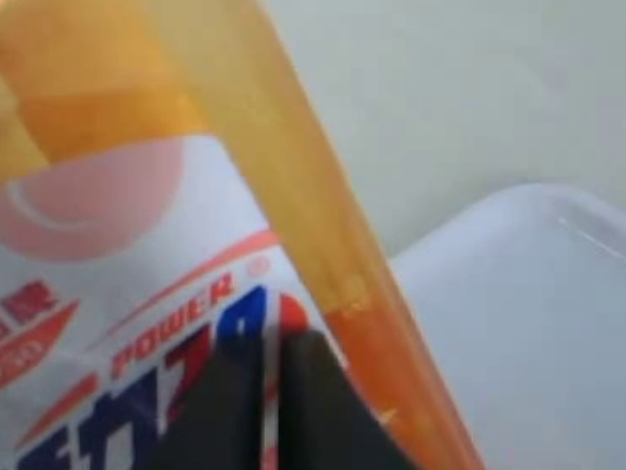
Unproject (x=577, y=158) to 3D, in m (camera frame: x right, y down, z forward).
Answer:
(0.110, -0.032, 0.355)

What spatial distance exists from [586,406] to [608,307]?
0.129ft

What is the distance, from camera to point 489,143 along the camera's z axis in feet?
1.255

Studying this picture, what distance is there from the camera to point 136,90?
0.100m

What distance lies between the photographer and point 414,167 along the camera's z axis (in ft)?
1.276

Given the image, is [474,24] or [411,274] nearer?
[411,274]

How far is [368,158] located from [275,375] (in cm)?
30.5

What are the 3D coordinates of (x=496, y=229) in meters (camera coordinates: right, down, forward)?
(0.073, -0.002, 0.339)

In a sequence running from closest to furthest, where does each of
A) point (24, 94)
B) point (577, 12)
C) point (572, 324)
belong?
point (24, 94)
point (572, 324)
point (577, 12)

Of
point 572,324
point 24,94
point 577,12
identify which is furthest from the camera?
point 577,12

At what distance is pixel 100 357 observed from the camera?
11.2cm

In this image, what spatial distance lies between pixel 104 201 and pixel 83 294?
13 millimetres

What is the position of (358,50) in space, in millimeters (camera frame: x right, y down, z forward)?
(27, -109, 486)

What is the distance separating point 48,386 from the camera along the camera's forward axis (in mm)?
111

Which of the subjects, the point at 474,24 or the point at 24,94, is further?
the point at 474,24

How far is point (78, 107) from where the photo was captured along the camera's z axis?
0.322ft

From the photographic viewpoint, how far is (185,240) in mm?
110

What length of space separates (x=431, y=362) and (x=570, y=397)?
0.150 ft

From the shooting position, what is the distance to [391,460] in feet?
0.283

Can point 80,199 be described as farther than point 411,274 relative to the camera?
No

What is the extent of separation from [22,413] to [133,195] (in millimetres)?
33

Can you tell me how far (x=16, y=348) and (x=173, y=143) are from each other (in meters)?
0.033

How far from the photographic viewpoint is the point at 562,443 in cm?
26.6
